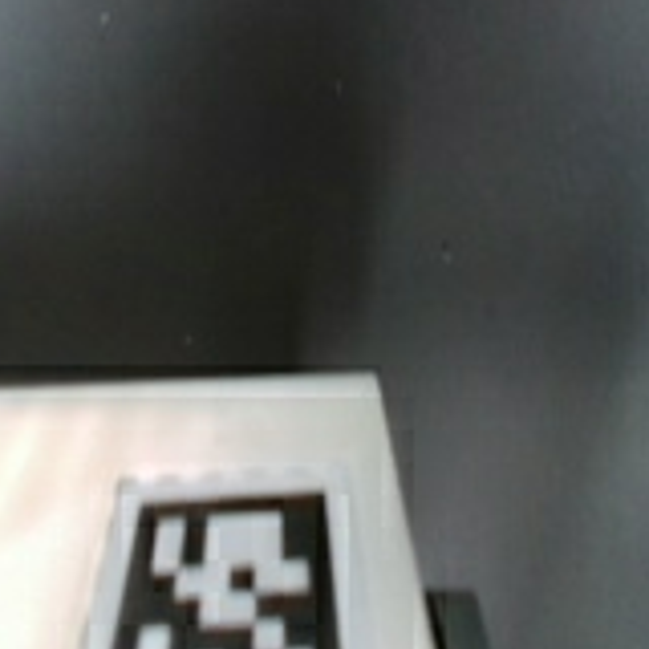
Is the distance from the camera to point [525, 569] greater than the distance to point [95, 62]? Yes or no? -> yes
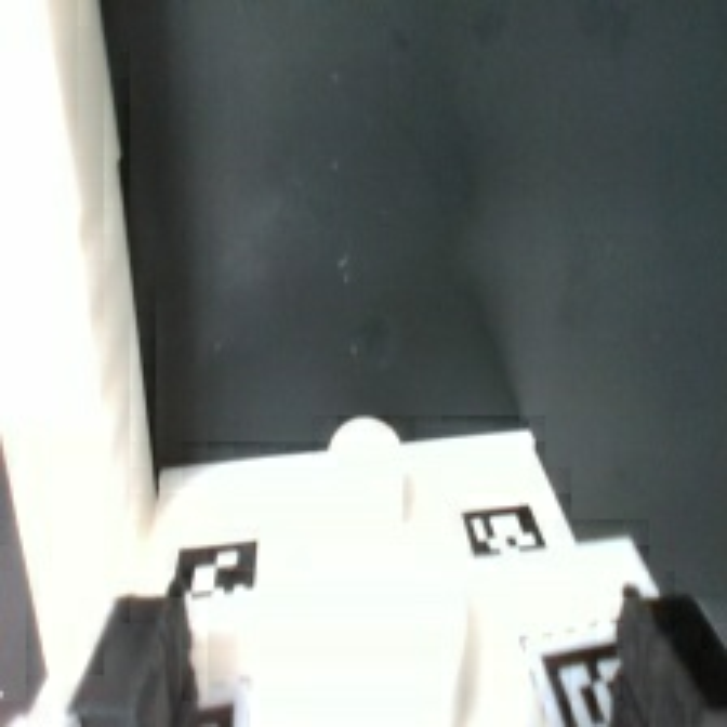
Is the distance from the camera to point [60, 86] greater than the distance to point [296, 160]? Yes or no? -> no
